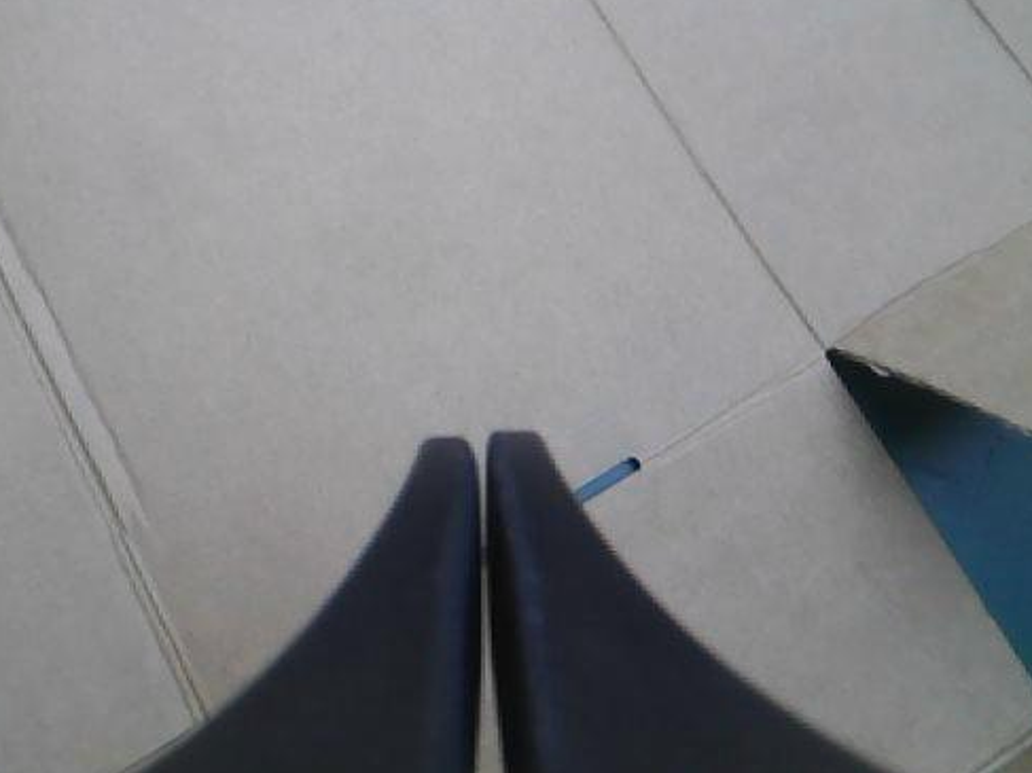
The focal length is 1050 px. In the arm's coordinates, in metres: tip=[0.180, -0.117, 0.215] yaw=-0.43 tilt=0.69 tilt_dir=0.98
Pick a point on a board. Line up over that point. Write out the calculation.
Board: at (335, 100)
Where the gripper would land: (404, 552)
Offset right in the image ≈ -0.019 m
Offset up in the image ≈ 0.121 m
Image right, in the arm's axes = (cos(yaw), sin(yaw)) = (cos(-0.43), sin(-0.43)) = (0.909, -0.417)
Image up, in the arm's axes = (-sin(yaw), cos(yaw)) = (0.417, 0.909)
Move = offset right × image right + offset up × image up = -0.019 × (0.909, -0.417) + 0.121 × (0.417, 0.909) = (0.033, 0.118) m
New position = tip + move = (0.180, -0.117) + (0.033, 0.118) = (0.213, 0.001) m
Distance to move = √(0.033² + 0.118²) = 0.123 m
Lined up before the move (within 0.02 m)? 0.123 ≥ 0.02, so no
